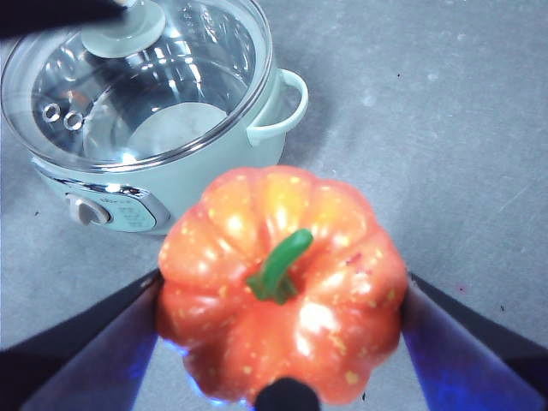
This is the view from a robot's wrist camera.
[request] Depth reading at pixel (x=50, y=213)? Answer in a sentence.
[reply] From the look of it, pixel (x=50, y=213) is 43.7 cm from the camera.
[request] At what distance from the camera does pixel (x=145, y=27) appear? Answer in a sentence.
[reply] Pixel (x=145, y=27) sits 31.1 cm from the camera.
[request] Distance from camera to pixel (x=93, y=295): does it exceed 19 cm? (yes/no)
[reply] yes
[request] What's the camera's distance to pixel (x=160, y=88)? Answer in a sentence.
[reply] From the viewpoint of this photo, pixel (x=160, y=88) is 47.1 cm away.
